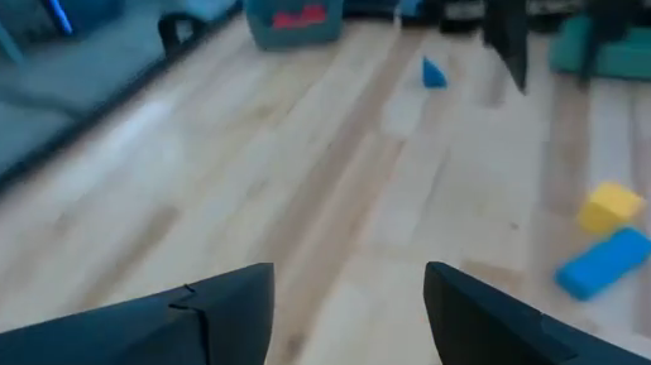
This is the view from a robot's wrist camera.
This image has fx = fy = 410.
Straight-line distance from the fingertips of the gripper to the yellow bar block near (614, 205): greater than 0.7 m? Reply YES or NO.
NO
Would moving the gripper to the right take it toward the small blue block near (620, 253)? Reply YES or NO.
YES
